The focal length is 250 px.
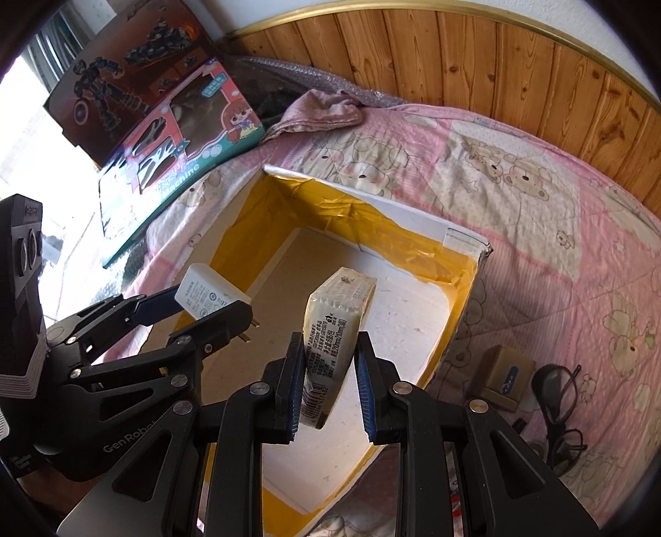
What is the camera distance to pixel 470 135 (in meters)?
0.333

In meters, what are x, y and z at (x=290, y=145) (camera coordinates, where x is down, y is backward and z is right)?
(-0.237, -0.425, -0.068)

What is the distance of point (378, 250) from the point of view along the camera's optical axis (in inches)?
10.65

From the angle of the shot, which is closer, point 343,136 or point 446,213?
point 446,213

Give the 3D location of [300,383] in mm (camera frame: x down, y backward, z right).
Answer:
(43, -94, -11)

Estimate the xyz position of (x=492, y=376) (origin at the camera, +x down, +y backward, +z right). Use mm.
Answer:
(89, -174, 144)

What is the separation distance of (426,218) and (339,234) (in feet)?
0.441

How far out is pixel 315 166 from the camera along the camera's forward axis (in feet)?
1.298

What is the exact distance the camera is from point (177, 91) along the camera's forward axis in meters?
0.407

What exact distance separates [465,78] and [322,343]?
457mm

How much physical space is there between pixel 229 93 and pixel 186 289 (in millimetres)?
452

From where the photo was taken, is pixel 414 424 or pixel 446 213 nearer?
pixel 414 424

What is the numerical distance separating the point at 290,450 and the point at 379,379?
0.226 m

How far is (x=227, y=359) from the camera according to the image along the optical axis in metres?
0.299

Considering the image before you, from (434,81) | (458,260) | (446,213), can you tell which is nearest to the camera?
(458,260)

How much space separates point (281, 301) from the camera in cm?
30.8

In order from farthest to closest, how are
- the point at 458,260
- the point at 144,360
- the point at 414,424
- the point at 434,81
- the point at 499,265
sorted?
the point at 434,81 → the point at 499,265 → the point at 458,260 → the point at 144,360 → the point at 414,424

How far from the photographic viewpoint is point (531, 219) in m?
0.256

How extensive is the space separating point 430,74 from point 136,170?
643mm

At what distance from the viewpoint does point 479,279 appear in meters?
0.253

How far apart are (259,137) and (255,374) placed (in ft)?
1.270

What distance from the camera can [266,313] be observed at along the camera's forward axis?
1.012 ft

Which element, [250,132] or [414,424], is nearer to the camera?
[414,424]
